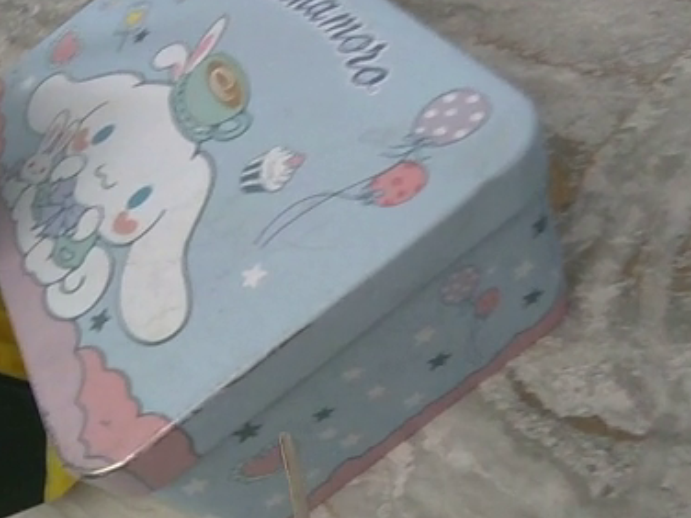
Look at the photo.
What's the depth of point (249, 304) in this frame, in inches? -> I'd estimate 5.9 inches.
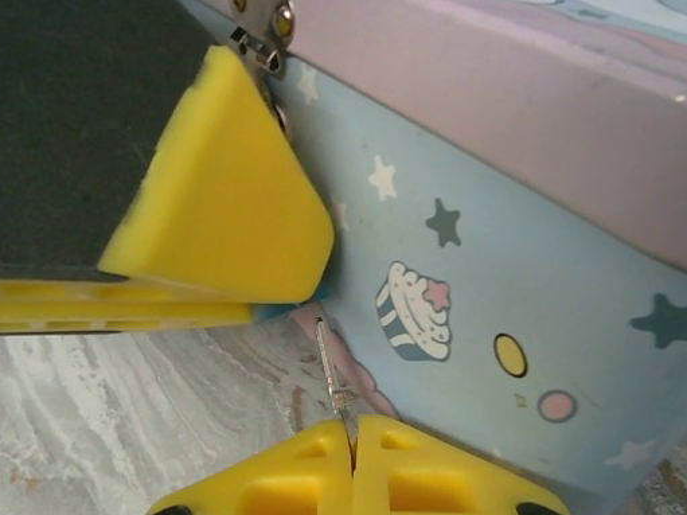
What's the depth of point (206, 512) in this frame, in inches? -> I'd estimate 2.5 inches.
